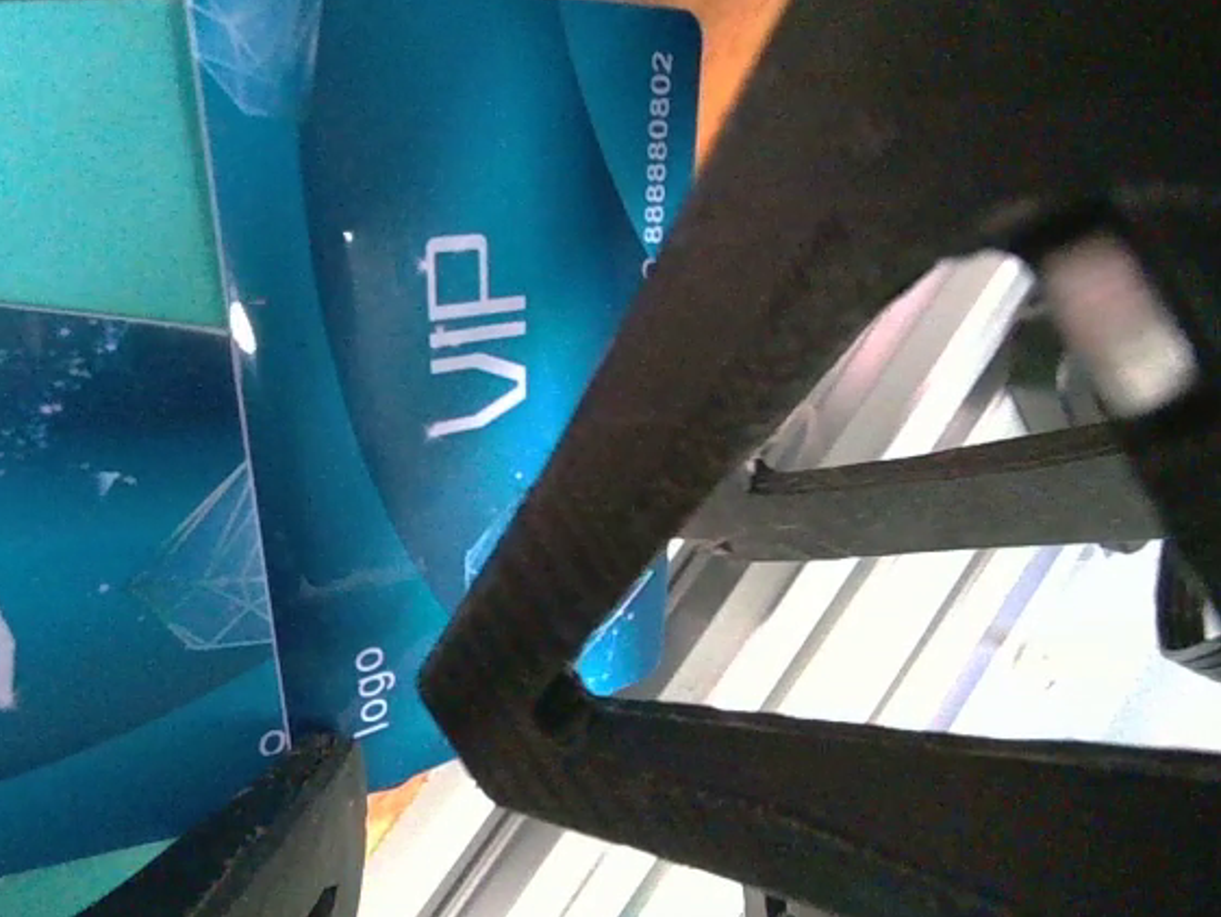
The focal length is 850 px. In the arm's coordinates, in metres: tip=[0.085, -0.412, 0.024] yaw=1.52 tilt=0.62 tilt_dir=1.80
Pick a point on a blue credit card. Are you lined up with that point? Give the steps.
Blue credit card: pixel (70, 694)
Spot straight below the gripper: (487, 723)
Gap right in the image: about -0.044 m
Gap up in the image: about 0.019 m
Image right, in the arm's axes = (cos(yaw), sin(yaw)) = (cos(1.52), sin(1.52)) = (0.051, 0.999)
Image up, in the arm's axes = (-sin(yaw), cos(yaw)) = (-0.999, 0.051)
Move = gap right * image right + gap up * image up = -0.044 * (0.051, 0.999) + 0.019 * (-0.999, 0.051) = (-0.021, -0.043) m
New position = tip + move = (0.085, -0.412) + (-0.021, -0.043) = (0.064, -0.455) m
Length of the move = sqrt((-0.021)^2 + (-0.043)^2) = 0.048 m
Lined up (within 0.02 m)? 0.048 >= 0.02, so no
